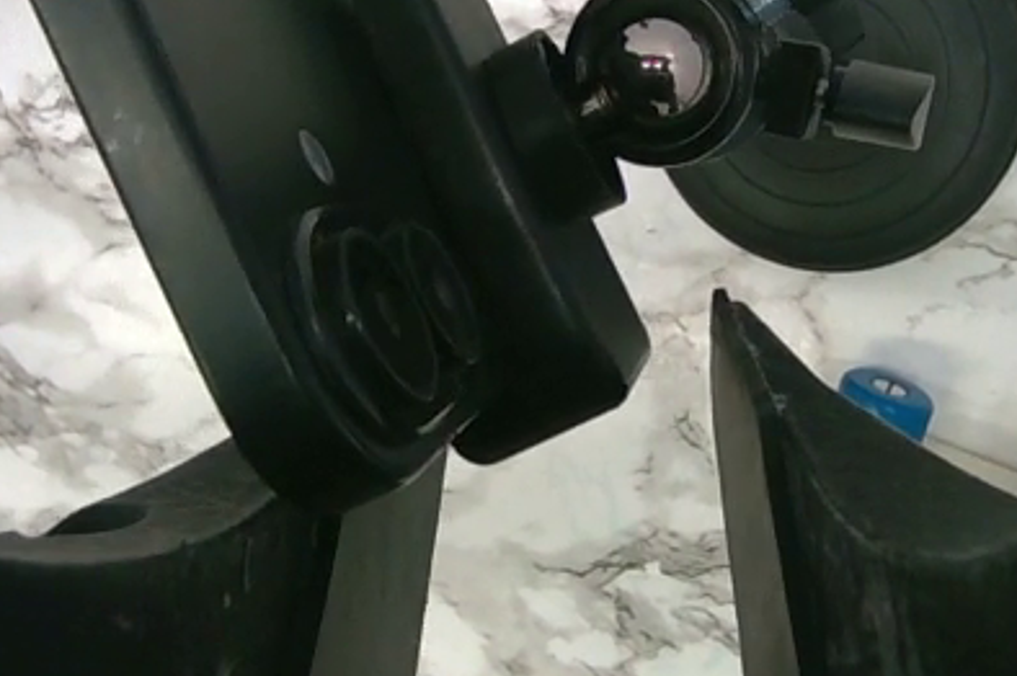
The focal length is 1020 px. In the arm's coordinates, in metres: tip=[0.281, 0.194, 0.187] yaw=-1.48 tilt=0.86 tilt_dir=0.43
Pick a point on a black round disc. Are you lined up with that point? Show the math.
Black round disc: pixel (819, 202)
Going straight down, the gripper lands at: (797, 222)
Error right in the picture ≈ 0.007 m
Error up in the picture ≈ 0.006 m
Picture right, in the arm's axes = (cos(yaw), sin(yaw)) = (cos(-1.48), sin(-1.48)) = (0.091, -0.996)
Picture up, in the arm's axes = (-sin(yaw), cos(yaw)) = (0.996, 0.091)
Move = error right * picture right + error up * picture up = 0.007 * (0.091, -0.996) + 0.006 * (0.996, 0.091) = (0.007, -0.006) m
Goal = tip + move = (0.281, 0.194) + (0.007, -0.006) = (0.288, 0.188) m
Distance to move = sqrt(0.007^2 + (-0.006)^2) = 0.009 m
Lined up (within 0.02 m)? 0.009 < 0.02, so yes
